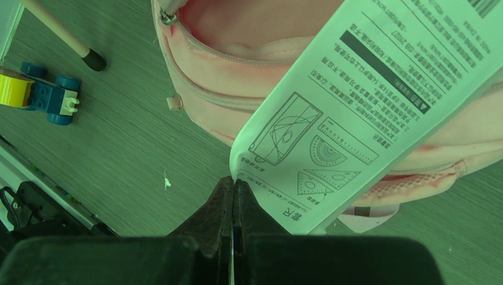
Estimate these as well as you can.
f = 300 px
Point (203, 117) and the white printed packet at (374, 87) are 13.2 centimeters apart.
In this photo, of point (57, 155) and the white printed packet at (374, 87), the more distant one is point (57, 155).
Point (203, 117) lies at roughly 23.1 centimeters from the camera.
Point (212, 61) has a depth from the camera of 19.3 centimeters.
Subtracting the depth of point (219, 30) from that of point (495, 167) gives 7.5 centimeters.
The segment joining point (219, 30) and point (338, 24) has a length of 9.8 centimeters.
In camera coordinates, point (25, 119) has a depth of 42.2 centimeters.
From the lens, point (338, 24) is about 12.4 centimeters away.
